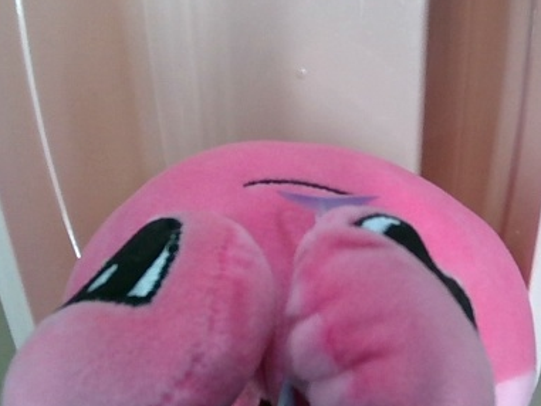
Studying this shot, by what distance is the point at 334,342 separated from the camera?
99 mm

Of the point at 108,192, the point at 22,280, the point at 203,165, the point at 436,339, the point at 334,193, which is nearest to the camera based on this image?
the point at 436,339

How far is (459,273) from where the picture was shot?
0.492ft

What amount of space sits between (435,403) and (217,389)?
3.8cm

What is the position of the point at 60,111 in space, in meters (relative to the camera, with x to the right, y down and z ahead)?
(-0.098, -0.043, 0.275)

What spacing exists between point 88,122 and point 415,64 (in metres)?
0.19

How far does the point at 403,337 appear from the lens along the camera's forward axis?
0.10 m

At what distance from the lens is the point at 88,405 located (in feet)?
0.31

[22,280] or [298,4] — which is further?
[298,4]

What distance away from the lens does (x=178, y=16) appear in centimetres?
33.4

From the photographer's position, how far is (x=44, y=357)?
0.329 feet

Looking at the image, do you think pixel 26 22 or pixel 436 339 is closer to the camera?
pixel 436 339

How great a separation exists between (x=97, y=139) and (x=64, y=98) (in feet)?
0.12

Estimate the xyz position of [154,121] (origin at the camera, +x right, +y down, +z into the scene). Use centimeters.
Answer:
(-7.2, -5.1, 35.7)

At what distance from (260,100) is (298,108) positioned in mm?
24

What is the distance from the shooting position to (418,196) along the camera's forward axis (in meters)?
0.15

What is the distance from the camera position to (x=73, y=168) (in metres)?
0.29

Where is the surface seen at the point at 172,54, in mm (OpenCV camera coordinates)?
(-58, -89, 343)

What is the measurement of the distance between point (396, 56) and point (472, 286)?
208 millimetres

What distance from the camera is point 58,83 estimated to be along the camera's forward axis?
0.27 metres

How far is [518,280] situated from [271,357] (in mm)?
97

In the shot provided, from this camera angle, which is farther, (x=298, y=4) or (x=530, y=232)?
(x=298, y=4)

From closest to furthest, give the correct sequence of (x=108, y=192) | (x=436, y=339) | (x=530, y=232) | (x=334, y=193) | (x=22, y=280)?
1. (x=436, y=339)
2. (x=334, y=193)
3. (x=530, y=232)
4. (x=22, y=280)
5. (x=108, y=192)
